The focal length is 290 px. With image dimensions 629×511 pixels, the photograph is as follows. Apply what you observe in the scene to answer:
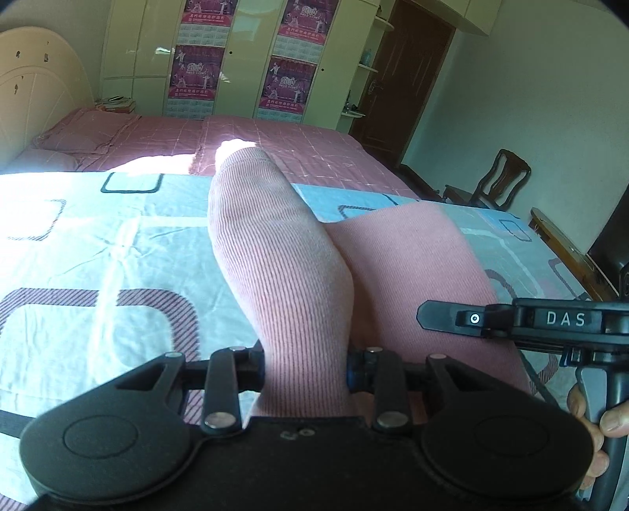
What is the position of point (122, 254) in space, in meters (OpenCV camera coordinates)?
(-0.220, -0.015, 0.299)

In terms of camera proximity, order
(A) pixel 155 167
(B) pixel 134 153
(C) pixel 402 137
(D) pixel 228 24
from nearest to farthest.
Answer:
(A) pixel 155 167
(B) pixel 134 153
(D) pixel 228 24
(C) pixel 402 137

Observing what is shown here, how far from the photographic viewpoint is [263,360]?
0.373 feet

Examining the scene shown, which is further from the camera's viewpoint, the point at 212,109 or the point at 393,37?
the point at 393,37

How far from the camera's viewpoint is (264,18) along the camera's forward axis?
1.582 m

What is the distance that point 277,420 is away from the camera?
60 millimetres

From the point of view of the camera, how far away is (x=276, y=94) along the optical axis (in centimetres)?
207.4

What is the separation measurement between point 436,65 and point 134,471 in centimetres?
376.6

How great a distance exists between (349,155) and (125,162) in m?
1.105

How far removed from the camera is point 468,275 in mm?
201

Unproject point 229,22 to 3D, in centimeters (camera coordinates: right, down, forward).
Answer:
(-57.4, -180.1, 154.0)

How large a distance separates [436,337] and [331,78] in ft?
8.260

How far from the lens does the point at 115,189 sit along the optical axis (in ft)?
1.257

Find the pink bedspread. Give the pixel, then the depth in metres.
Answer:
(275, 146), 1.346 metres

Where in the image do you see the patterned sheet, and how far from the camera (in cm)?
(98, 252), 28.7 cm

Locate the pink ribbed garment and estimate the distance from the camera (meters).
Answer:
(275, 252), 0.141 meters

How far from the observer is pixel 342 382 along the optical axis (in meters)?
0.113

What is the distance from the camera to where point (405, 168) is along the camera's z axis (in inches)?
132.12

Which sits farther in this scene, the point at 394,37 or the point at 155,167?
the point at 394,37

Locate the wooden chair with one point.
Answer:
(499, 181)

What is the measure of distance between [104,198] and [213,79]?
80.15 inches

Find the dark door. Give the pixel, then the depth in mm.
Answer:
[396,83], 2649 mm
